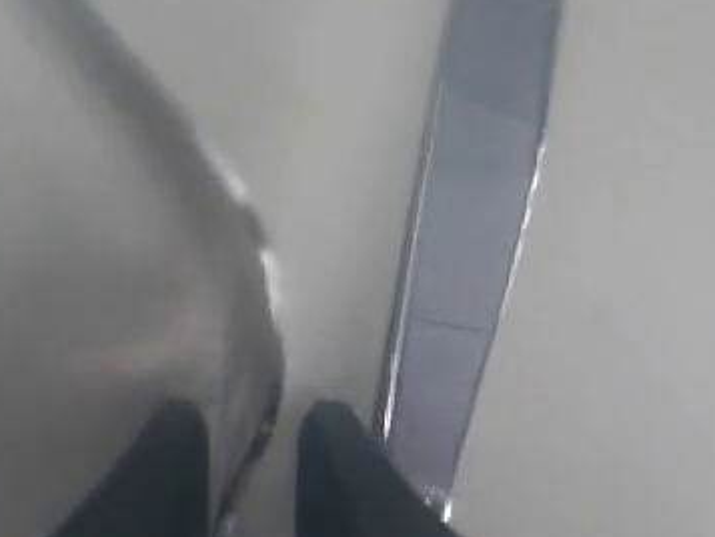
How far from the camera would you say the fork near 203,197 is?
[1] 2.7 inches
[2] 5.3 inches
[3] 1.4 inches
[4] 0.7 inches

2

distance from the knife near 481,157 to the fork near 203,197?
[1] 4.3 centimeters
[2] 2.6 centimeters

1

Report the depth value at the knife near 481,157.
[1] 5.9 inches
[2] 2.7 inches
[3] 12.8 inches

1

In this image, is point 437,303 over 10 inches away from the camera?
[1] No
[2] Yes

1

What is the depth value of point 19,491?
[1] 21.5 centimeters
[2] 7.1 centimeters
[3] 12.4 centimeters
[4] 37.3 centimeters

3

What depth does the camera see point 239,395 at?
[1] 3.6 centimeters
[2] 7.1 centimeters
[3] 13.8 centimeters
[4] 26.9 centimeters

3

